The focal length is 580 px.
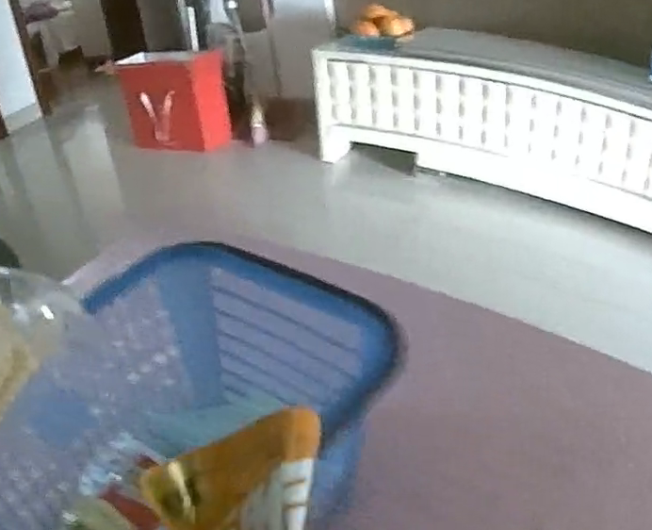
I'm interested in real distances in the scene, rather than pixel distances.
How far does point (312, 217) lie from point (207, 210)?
30.7 centimetres

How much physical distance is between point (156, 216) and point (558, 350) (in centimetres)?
138.4

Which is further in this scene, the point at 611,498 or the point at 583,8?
the point at 583,8

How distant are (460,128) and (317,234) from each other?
51.1 centimetres

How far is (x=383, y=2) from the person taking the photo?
1.816 m

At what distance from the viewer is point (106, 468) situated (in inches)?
12.03

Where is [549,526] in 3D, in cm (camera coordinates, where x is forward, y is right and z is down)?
(30.6, 14.2, 14.9)

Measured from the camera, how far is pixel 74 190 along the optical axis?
186.1cm

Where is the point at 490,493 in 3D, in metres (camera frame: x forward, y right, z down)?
(0.329, 0.106, 0.136)

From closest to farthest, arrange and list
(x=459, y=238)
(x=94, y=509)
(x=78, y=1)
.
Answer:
1. (x=94, y=509)
2. (x=459, y=238)
3. (x=78, y=1)

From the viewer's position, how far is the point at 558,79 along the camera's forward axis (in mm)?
1334

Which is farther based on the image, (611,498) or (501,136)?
(501,136)

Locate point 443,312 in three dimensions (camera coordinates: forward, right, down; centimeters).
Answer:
(48.2, 9.9, 3.7)

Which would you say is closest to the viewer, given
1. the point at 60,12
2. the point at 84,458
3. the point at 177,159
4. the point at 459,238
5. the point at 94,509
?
the point at 94,509

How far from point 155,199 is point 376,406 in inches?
57.94

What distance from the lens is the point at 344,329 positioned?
294 mm

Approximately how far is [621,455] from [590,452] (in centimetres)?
2.5

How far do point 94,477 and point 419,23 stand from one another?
1819mm

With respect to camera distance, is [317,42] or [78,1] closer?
[317,42]

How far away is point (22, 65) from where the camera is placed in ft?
8.461

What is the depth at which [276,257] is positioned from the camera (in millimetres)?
559

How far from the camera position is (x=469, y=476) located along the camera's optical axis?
1.119ft

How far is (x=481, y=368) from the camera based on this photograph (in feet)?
1.389
